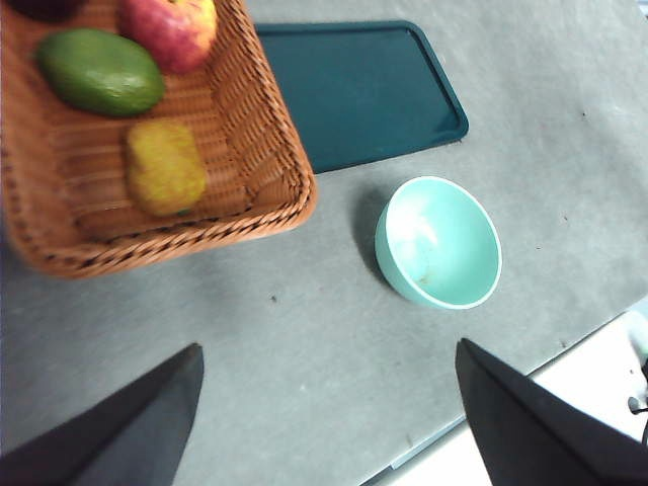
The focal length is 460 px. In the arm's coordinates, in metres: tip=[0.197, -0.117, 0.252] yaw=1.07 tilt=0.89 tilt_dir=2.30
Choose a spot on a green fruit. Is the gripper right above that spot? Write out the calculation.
Green fruit: at (99, 71)
Spot straight below the gripper: (206, 428)
Error right in the picture ≈ -0.107 m
Error up in the picture ≈ 0.214 m
Picture right, in the arm's axes = (cos(yaw), sin(yaw)) = (cos(1.07), sin(1.07)) = (0.480, 0.877)
Picture up, in the arm's axes = (-sin(yaw), cos(yaw)) = (-0.877, 0.480)
Move = error right * picture right + error up * picture up = -0.107 * (0.480, 0.877) + 0.214 * (-0.877, 0.480) = (-0.239, 0.009) m
New position = tip + move = (0.197, -0.117) + (-0.239, 0.009) = (-0.042, -0.108) m
Length of the move = sqrt((-0.239)^2 + 0.009^2) = 0.239 m
Lined up (within 0.02 m)? 0.239 >= 0.02, so no
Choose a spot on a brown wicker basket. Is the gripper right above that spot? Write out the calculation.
Brown wicker basket: at (253, 120)
Spot straight below the gripper: (206, 428)
Error right in the picture ≈ 0.002 m
Error up in the picture ≈ 0.225 m
Picture right, in the arm's axes = (cos(yaw), sin(yaw)) = (cos(1.07), sin(1.07)) = (0.480, 0.877)
Picture up, in the arm's axes = (-sin(yaw), cos(yaw)) = (-0.877, 0.480)
Move = error right * picture right + error up * picture up = 0.002 * (0.480, 0.877) + 0.225 * (-0.877, 0.480) = (-0.196, 0.110) m
New position = tip + move = (0.197, -0.117) + (-0.196, 0.110) = (0.001, -0.007) m
Length of the move = sqrt((-0.196)^2 + 0.110^2) = 0.225 m
Lined up (within 0.02 m)? 0.225 >= 0.02, so no
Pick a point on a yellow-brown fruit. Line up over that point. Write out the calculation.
Yellow-brown fruit: at (165, 167)
Spot straight below the gripper: (206, 428)
Error right in the picture ≈ -0.055 m
Error up in the picture ≈ 0.155 m
Picture right, in the arm's axes = (cos(yaw), sin(yaw)) = (cos(1.07), sin(1.07)) = (0.480, 0.877)
Picture up, in the arm's axes = (-sin(yaw), cos(yaw)) = (-0.877, 0.480)
Move = error right * picture right + error up * picture up = -0.055 * (0.480, 0.877) + 0.155 * (-0.877, 0.480) = (-0.162, 0.026) m
New position = tip + move = (0.197, -0.117) + (-0.162, 0.026) = (0.035, -0.091) m
Length of the move = sqrt((-0.162)^2 + 0.026^2) = 0.164 m
Lined up to begin with (within 0.02 m)? 0.164 >= 0.02, so no
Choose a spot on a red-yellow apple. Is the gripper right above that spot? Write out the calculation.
Red-yellow apple: at (172, 26)
Spot straight below the gripper: (206, 428)
Error right in the picture ≈ -0.067 m
Error up in the picture ≈ 0.261 m
Picture right, in the arm's axes = (cos(yaw), sin(yaw)) = (cos(1.07), sin(1.07)) = (0.480, 0.877)
Picture up, in the arm's axes = (-sin(yaw), cos(yaw)) = (-0.877, 0.480)
Move = error right * picture right + error up * picture up = -0.067 * (0.480, 0.877) + 0.261 * (-0.877, 0.480) = (-0.261, 0.067) m
New position = tip + move = (0.197, -0.117) + (-0.261, 0.067) = (-0.064, -0.050) m
Length of the move = sqrt((-0.261)^2 + 0.067^2) = 0.269 m
Lined up (within 0.02 m)? 0.269 >= 0.02, so no
